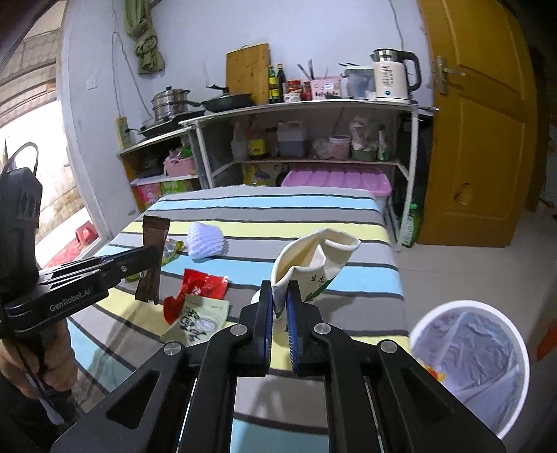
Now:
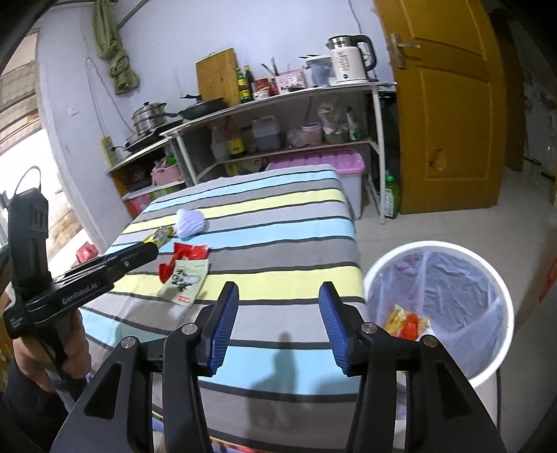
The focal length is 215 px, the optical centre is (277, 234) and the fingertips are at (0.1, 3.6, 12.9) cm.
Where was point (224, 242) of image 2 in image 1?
[247, 277]
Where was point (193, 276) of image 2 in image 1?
[208, 321]
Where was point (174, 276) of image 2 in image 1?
[183, 318]
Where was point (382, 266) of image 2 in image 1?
[424, 326]
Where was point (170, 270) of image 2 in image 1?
[178, 307]
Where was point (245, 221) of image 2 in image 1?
[274, 252]
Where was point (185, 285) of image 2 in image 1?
[197, 333]
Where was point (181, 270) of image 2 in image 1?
[192, 311]
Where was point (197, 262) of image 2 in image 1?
[213, 301]
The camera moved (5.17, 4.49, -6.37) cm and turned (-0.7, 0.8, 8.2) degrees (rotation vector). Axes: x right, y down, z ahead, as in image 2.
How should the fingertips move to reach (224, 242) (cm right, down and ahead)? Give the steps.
Match in image 1: (247, 277)
Lens distortion: small
Corrected for the turn = (247, 277) rotated by (0.7, -0.8, -8.2) degrees = (250, 278)
Parallax in y = 278 - 242 = 36 px
Pixels from centre = 278 - 234 = 44 px
Depth = (focal length * move down - pixels from centre * move ahead) / parallax = (215 * 4.49 - 44 * (-6.37)) / 36 = (965.35 - (-280.28)) / 36 = 1245.63 / 36 = 34.6 cm
Right of the camera ≈ -8.8 cm
Down from the camera ≈ 1.3 cm
Offset = (right, down, depth) - fingertips = (-8.8, 1.3, 34.6) - (0.1, 3.6, 12.9) = (-8.9, -2.3, 21.7) cm
Between the fingers? no
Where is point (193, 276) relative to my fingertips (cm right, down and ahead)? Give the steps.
Match in image 1: (208, 321)
Lens distortion: too large to triangulate
Depth by eye ≈ 27.8 cm
Right of the camera ≈ -11.6 cm
Down from the camera ≈ 5.8 cm
Offset = (right, down, depth) - fingertips = (-11.6, 5.8, 27.8) - (0.1, 3.6, 12.9) = (-11.7, 2.2, 14.9) cm
Between the fingers? no
